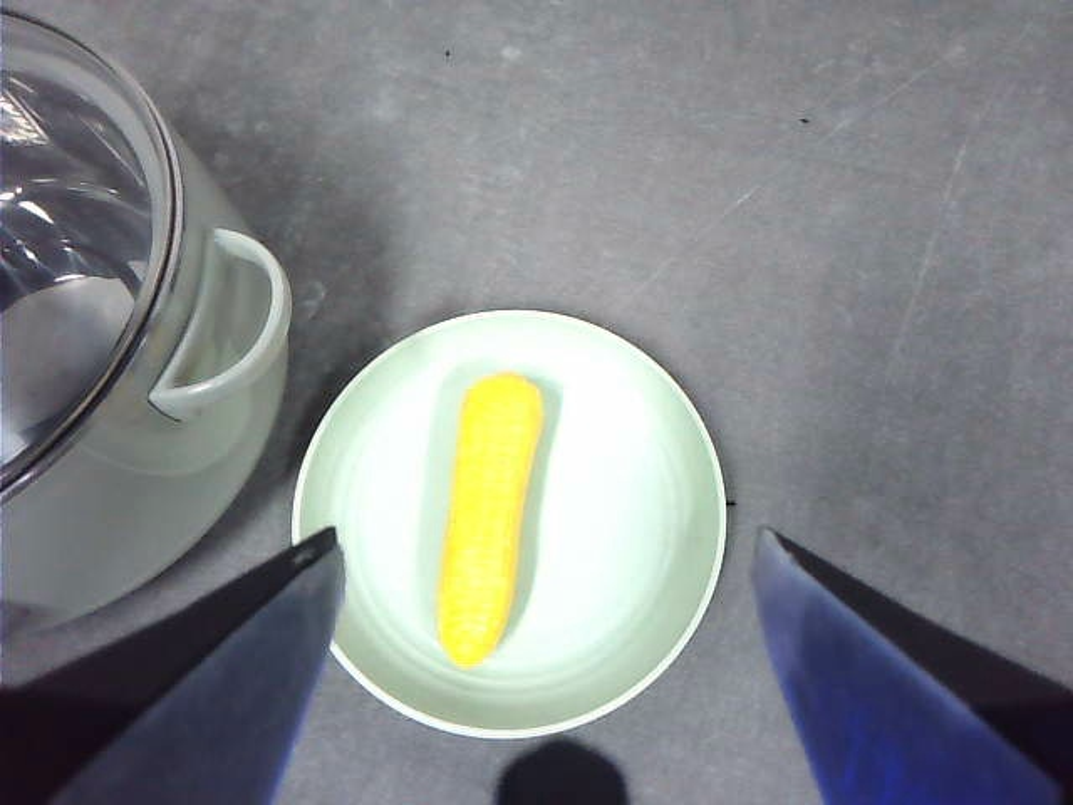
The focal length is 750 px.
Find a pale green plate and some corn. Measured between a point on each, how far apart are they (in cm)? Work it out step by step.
Pale green plate: pixel (624, 535), depth ≈ 37.1 cm
Corn: pixel (500, 420), depth ≈ 35.5 cm
Difference across the image ≈ 8.3 cm
Depth difference = 37.1 - 35.5 = 1.6 cm
Total distance = √(difference across the image² + depth difference²) = √(8.3² + 1.6²) = 8.5 cm
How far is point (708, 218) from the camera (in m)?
0.444
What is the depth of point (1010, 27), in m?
0.498
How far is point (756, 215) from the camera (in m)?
0.445
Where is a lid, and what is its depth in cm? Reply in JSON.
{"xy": [84, 151], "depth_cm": 36.1}
